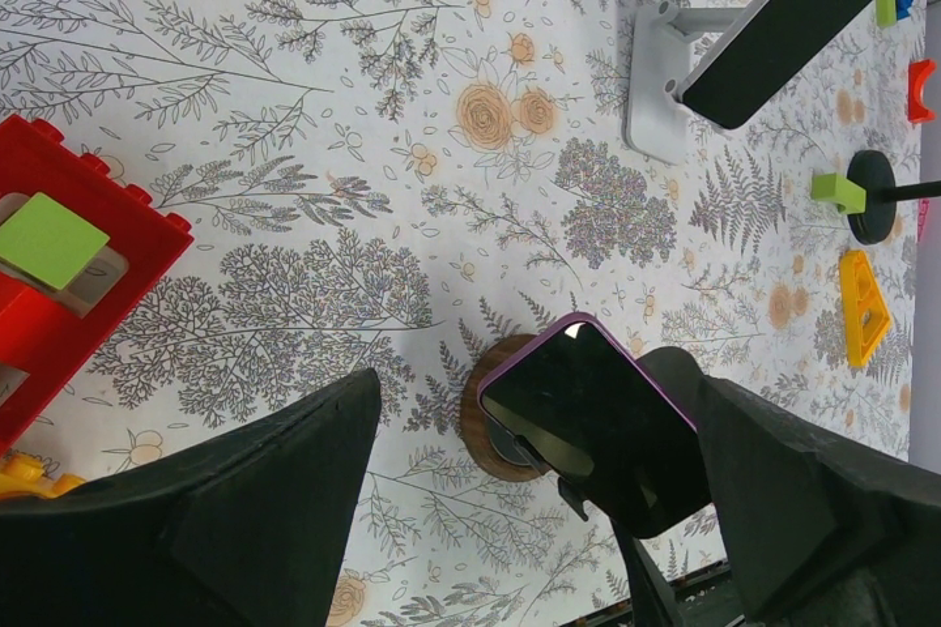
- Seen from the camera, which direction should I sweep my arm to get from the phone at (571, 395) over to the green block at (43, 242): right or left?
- left
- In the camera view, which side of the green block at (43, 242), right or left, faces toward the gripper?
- right
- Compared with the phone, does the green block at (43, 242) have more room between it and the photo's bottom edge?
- yes
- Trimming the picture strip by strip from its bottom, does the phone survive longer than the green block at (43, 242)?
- no
